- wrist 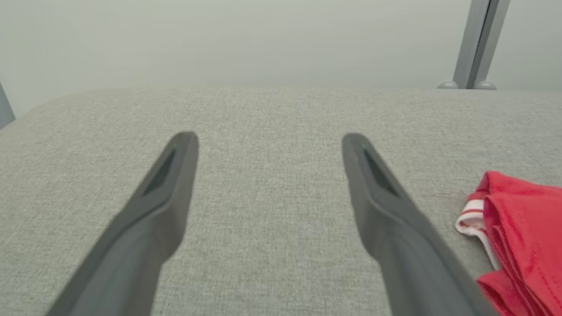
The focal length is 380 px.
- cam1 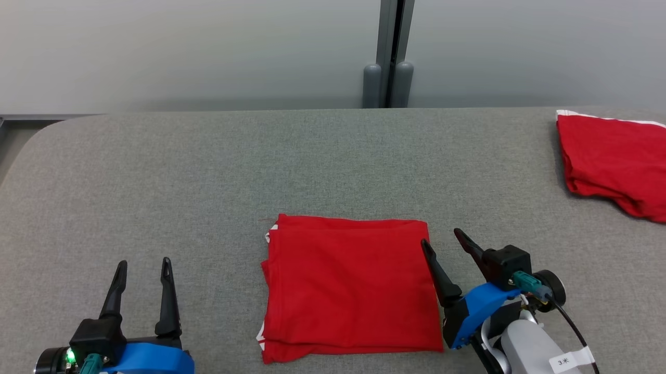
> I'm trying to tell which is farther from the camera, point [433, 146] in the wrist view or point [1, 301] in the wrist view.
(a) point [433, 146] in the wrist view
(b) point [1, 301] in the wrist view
(a)
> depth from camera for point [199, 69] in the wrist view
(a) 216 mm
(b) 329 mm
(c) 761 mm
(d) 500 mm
(c)
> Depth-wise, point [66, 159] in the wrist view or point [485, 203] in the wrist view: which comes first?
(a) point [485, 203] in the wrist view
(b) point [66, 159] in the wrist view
(a)
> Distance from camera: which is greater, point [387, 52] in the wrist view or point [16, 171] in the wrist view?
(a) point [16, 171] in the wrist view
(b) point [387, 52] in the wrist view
(b)
